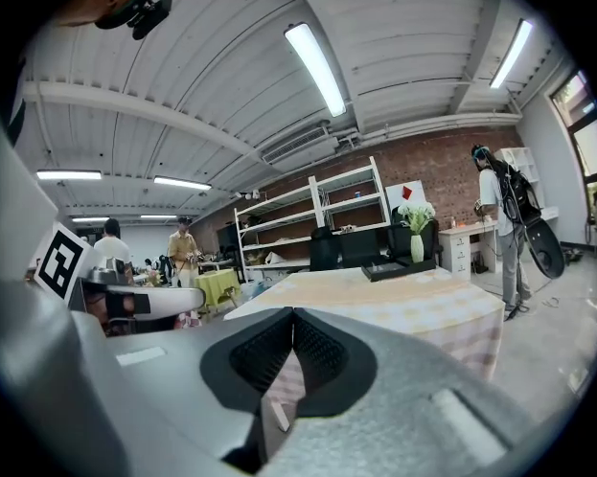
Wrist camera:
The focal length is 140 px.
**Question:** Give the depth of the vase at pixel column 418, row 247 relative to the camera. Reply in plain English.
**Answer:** The depth of the vase at pixel column 418, row 247 is 0.52 m.

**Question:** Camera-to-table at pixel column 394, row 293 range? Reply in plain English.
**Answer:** Along the camera's viewing axis, the table at pixel column 394, row 293 is 0.40 m out.

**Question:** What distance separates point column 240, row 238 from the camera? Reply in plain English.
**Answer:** Point column 240, row 238 lies at roughly 3.15 m from the camera.

